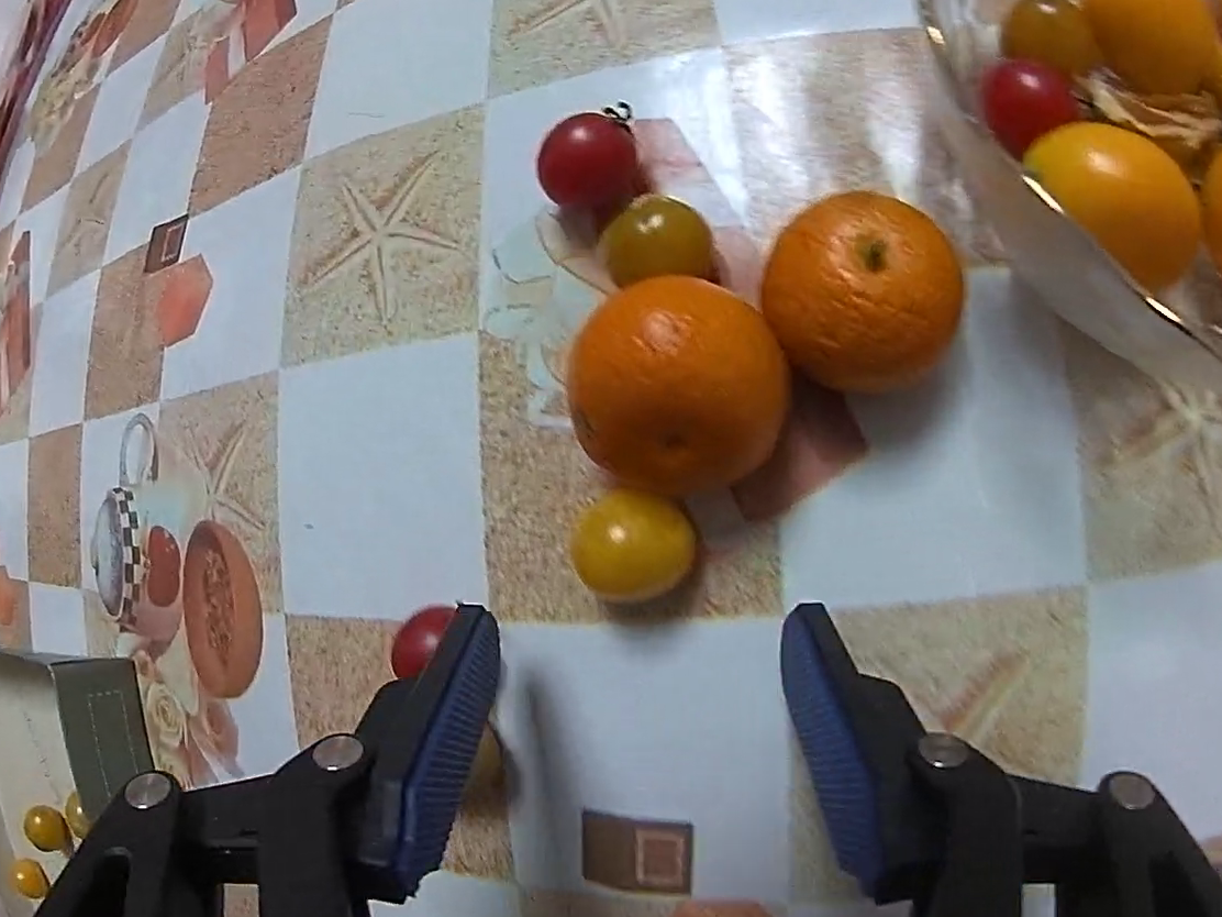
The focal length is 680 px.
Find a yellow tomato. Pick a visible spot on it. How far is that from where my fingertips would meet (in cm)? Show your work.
Where the fingertips would meet: pixel (643, 638), depth ~ 12.9 cm
Yellow tomato: pixel (633, 543), depth ~ 11.9 cm
Ahead = object depth - fingertip depth = 11.9 - 12.9 = -1.0 cm
Right of the fingertips ~ -0.2 cm
Down from the fingertips ~ -2.0 cm
Straight-line distance = sqrt(ahead**2 + right**2 + down**2) = sqrt((-1.0)**2 + (-0.2)**2 + (-2.0)**2) = 2.2 cm
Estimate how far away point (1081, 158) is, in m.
0.088
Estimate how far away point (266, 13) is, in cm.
19.9
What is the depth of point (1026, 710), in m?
0.112
